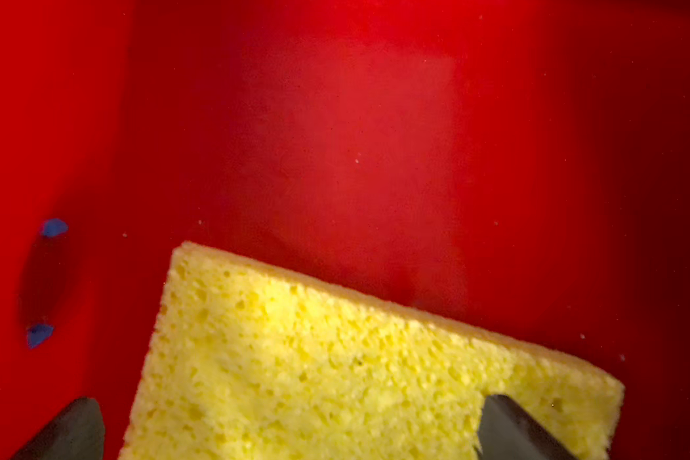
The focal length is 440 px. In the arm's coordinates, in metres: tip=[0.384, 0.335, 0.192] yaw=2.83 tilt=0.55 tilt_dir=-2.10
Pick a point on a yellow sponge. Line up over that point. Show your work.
Yellow sponge: at (337, 366)
Spot straight below the gripper: (282, 365)
Error right in the image ≈ 0.016 m
Error up in the image ≈ -0.001 m
Image right, in the arm's axes = (cos(yaw), sin(yaw)) = (cos(2.83), sin(2.83)) = (-0.952, 0.307)
Image up, in the arm's axes = (-sin(yaw), cos(yaw)) = (-0.307, -0.952)
Move = error right × image right + error up × image up = 0.016 × (-0.952, 0.307) + (-0.001) × (-0.307, -0.952) = (-0.015, 0.006) m
Target = tip + move = (0.384, 0.335) + (-0.015, 0.006) = (0.369, 0.341) m
Distance to move = √((-0.015)² + 0.006²) = 0.016 m
Lined up before the move (within 0.02 m)? 0.016 < 0.02, so yes
